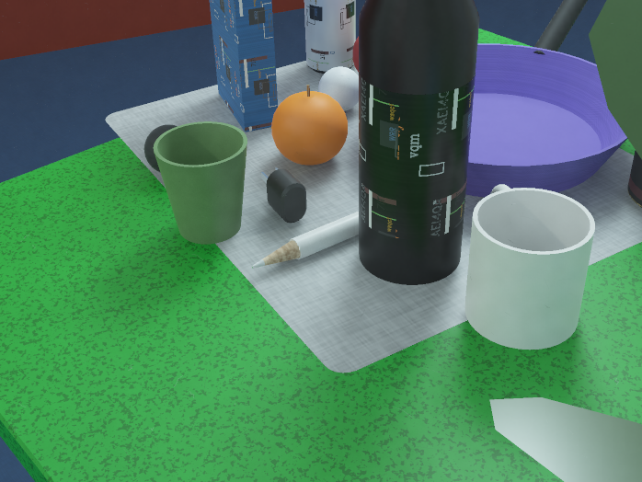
From the viewpoint of this photo, the cup located at (207, 186) is 64.1 centimetres away.
In this image, the depth of the spot at pixel (569, 101) is roughly 83.8 centimetres.
Judging by eye, the mug located at (522, 280) is 54.3 centimetres from the camera.
Along the camera's viewing axis, the marker located at (315, 240) is 65.6 centimetres out.
